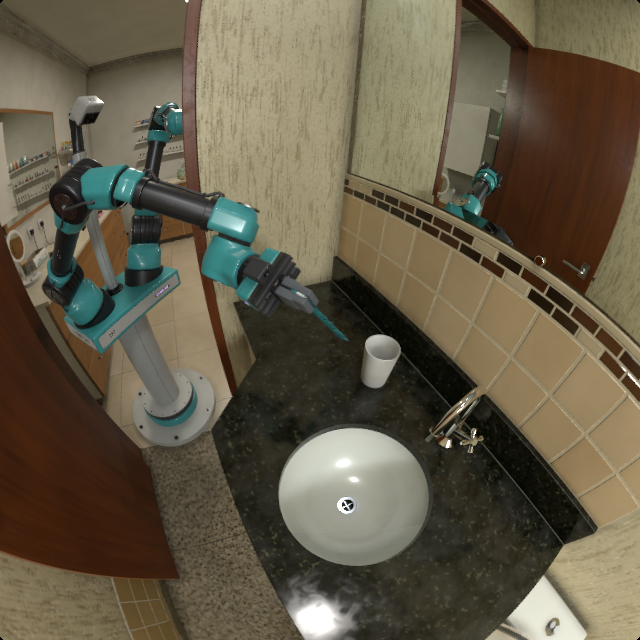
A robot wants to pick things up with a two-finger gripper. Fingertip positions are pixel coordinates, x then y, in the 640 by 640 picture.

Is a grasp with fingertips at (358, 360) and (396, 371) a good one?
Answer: Yes

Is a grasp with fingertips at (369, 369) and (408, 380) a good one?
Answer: No

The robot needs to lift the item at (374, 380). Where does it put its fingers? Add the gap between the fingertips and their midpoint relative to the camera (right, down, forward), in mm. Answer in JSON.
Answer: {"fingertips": [[356, 361], [398, 372]], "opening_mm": 87, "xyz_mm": [116, 95, 532]}

